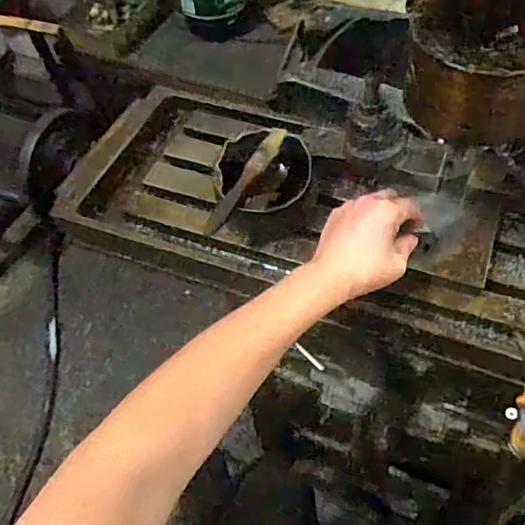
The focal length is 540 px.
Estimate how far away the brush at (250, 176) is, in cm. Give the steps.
Edge pixels: (283, 129), (205, 237)
Actual size parallel to the image plane ≈ 13.4 cm
Size in the image = √((283 - 205)² + (237 - 129)²) = 133 px
Distance from the camera = focal length × actual size / size in the image = 540 × 13.4 / 133 = 54.4 cm
